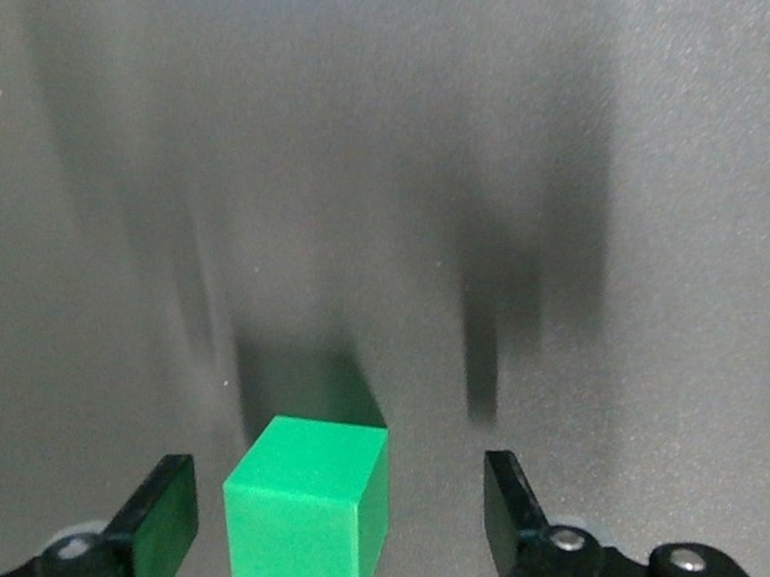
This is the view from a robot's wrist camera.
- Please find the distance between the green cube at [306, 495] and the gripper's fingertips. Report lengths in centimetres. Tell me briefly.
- The separation between the fingertips and the green cube at [306, 495] measures 2.4 cm.
